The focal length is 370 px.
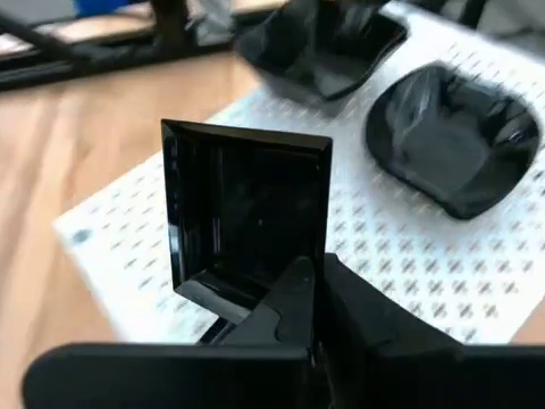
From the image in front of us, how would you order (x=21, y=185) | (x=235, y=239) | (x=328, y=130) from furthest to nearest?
(x=21, y=185) > (x=328, y=130) > (x=235, y=239)

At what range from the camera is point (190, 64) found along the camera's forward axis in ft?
1.783

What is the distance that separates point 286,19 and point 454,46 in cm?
13.3

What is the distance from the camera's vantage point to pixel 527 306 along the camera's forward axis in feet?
0.539

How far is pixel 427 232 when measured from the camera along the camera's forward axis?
0.191m

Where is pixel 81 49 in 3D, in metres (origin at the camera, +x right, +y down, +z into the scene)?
(-0.282, -0.228, 0.536)

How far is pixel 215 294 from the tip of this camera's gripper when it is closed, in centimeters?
4.2

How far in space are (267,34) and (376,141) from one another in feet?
0.386

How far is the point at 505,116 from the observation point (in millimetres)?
193

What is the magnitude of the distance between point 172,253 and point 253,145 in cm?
4.9

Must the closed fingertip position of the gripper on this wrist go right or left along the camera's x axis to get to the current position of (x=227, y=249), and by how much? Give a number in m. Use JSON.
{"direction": "left", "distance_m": 0.028}

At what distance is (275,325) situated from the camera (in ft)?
0.210

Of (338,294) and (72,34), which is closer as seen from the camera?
(338,294)

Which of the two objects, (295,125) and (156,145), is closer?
(295,125)

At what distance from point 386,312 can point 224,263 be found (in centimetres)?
8.7

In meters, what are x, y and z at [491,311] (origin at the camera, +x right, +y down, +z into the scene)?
(0.100, 0.049, 0.165)

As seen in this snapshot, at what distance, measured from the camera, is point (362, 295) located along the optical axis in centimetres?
7.6

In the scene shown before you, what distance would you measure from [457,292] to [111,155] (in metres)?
0.414

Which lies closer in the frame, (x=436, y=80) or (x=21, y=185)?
(x=436, y=80)

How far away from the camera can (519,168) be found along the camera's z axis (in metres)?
0.175

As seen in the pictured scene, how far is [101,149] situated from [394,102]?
1.253ft

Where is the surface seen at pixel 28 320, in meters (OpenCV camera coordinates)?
(-0.226, 0.108, 0.337)

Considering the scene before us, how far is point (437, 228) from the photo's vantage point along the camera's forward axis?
191 mm

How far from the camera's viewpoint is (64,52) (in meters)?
0.521

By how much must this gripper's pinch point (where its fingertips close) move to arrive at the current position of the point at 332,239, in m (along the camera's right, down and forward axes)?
(0.021, 0.000, 0.086)

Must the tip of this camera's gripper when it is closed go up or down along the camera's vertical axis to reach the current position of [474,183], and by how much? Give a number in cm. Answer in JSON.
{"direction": "up", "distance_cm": 2.9}

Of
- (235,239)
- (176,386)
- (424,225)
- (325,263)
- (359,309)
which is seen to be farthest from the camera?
(424,225)
